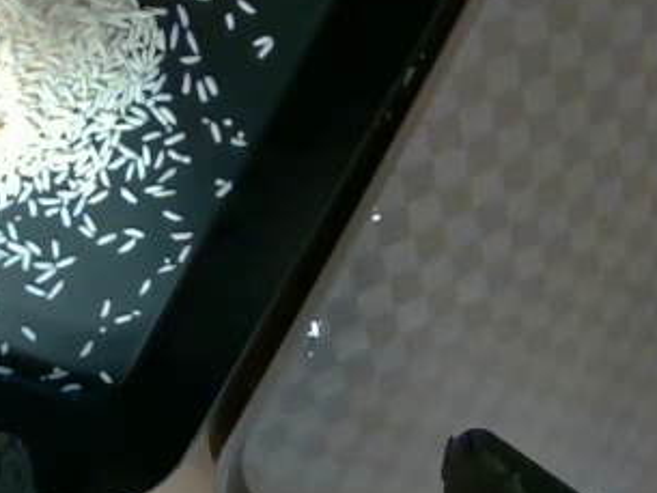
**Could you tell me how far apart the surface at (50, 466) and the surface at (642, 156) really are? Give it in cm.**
It comes to 23.7 centimetres.

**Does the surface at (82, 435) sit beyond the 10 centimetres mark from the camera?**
Yes.

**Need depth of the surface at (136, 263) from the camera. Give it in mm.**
Estimated at 212 millimetres.

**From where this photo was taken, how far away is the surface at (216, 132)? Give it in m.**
It's roughly 0.207 metres from the lens.

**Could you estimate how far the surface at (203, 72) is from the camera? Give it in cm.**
Depth: 19.9 centimetres.

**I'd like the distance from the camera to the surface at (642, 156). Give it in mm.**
Close to 282 millimetres.

